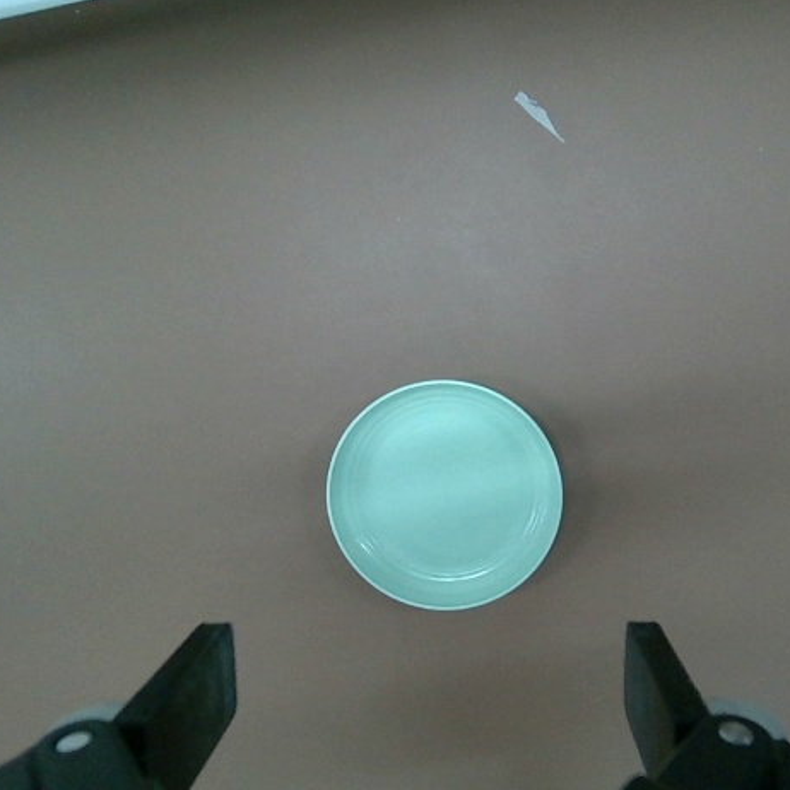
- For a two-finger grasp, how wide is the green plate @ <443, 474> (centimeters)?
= 19.8
